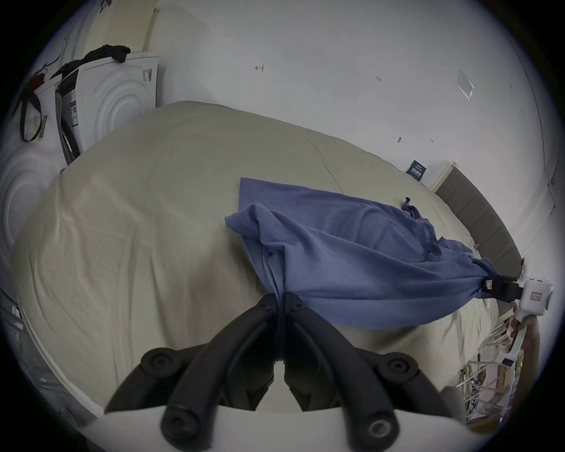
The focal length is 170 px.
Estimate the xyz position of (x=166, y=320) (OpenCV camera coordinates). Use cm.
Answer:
(-12.7, 10.3, 13.5)

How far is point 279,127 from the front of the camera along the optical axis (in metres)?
0.650

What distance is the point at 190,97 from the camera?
71.7cm

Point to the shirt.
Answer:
[352,253]

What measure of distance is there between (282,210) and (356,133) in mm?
925

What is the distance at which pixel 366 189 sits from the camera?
47.5cm

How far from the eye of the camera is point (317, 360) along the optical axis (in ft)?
0.176

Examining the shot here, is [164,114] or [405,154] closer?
[164,114]

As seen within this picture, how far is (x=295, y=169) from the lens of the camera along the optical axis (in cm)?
41.1

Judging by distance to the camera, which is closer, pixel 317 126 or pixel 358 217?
pixel 358 217

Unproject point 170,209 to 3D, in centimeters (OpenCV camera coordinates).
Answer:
(-17.9, -2.8, 22.7)

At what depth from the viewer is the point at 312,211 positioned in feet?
0.967

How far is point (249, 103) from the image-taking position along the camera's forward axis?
30.39 inches

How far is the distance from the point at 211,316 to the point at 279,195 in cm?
22.5

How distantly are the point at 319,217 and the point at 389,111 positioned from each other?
101.6 cm

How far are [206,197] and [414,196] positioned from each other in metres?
0.852

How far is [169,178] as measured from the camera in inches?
10.51

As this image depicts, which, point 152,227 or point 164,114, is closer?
point 152,227
